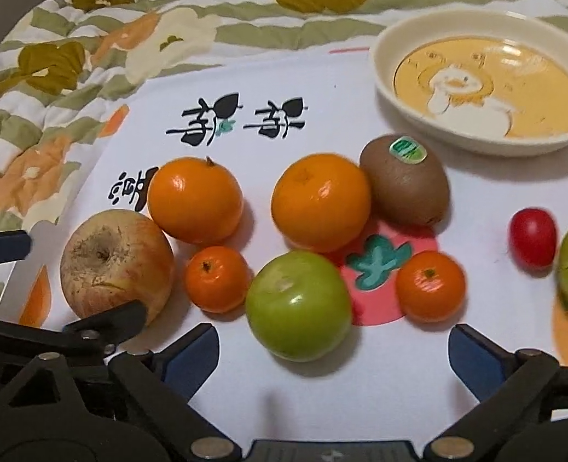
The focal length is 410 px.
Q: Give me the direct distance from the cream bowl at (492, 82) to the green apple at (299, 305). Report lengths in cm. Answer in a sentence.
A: As the crow flies, the cream bowl at (492, 82) to the green apple at (299, 305) is 25.4cm.
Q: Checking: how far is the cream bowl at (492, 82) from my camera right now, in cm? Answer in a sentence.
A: In camera coordinates, the cream bowl at (492, 82) has a depth of 29.3cm.
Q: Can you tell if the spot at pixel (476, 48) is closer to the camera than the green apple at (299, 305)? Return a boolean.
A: False
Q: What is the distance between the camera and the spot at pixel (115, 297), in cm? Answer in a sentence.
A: The estimated depth of the spot at pixel (115, 297) from the camera is 20.4cm.
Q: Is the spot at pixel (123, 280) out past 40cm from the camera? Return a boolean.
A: False
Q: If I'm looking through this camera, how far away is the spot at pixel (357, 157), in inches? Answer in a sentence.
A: Seen from the camera, the spot at pixel (357, 157) lies at a depth of 11.2in.
